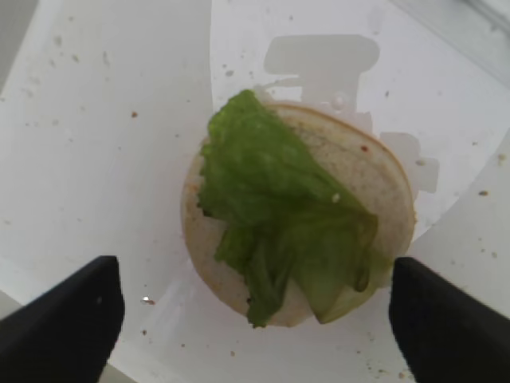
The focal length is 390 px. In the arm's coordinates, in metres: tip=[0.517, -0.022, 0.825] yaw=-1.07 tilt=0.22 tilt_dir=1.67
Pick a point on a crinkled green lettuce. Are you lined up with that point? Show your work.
Crinkled green lettuce: pixel (278, 215)
Spot straight below the gripper: (268, 254)
Offset right in the picture ≈ 0.004 m
Offset up in the picture ≈ 0.015 m
Picture right, in the arm's axes = (cos(yaw), sin(yaw)) = (cos(-1.07), sin(-1.07)) = (0.480, -0.877)
Picture up, in the arm's axes = (-sin(yaw), cos(yaw)) = (0.877, 0.480)
Move = offset right · picture right + offset up · picture up = 0.004 · (0.480, -0.877) + 0.015 · (0.877, 0.480) = (0.015, 0.004) m
Goal = tip + move = (0.517, -0.022) + (0.015, 0.004) = (0.532, -0.018) m
Distance to move = √(0.015² + 0.004²) = 0.016 m
Lined up (within 0.02 m)? 0.016 < 0.02, so yes
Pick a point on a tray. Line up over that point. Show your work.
Tray: pixel (96, 119)
Spot straight below the gripper: (268, 254)
Offset right in the picture ≈ -0.077 m
Offset up in the picture ≈ 0.042 m
Picture right, in the arm's axes = (cos(yaw), sin(yaw)) = (cos(-1.07), sin(-1.07)) = (0.480, -0.877)
Picture up, in the arm's axes = (-sin(yaw), cos(yaw)) = (0.877, 0.480)
Move = offset right · picture right + offset up · picture up = -0.077 · (0.480, -0.877) + 0.042 · (0.877, 0.480) = (0.000, 0.088) m
Goal = tip + move = (0.517, -0.022) + (0.000, 0.088) = (0.517, 0.066) m
Distance to move = √(0.000² + 0.088²) = 0.088 m
Lined up to begin with (within 0.02 m)? 0.088 ≥ 0.02, so no
